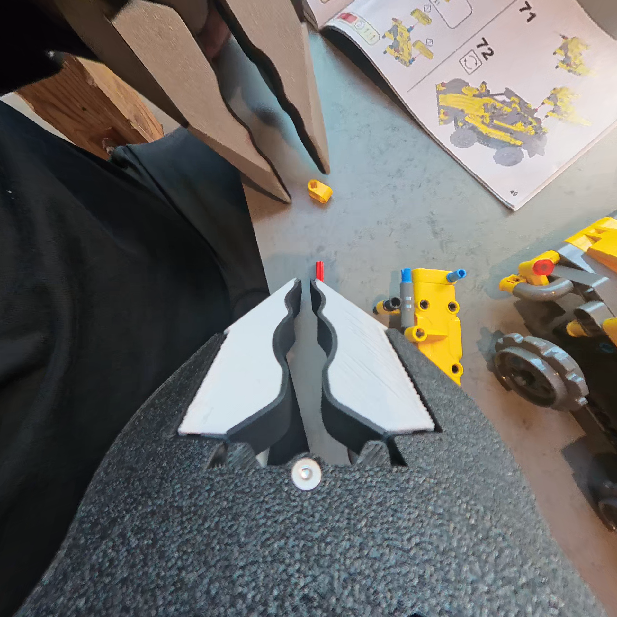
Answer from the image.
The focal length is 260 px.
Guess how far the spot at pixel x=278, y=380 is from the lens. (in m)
approximately 0.077 m

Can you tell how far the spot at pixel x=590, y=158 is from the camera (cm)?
approximately 15.7 cm

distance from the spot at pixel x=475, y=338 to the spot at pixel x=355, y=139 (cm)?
approximately 14.6 cm

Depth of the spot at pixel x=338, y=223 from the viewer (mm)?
approximately 165 mm

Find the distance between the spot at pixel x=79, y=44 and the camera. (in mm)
approximately 209 mm

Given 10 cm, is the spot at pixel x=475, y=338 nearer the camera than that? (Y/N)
N

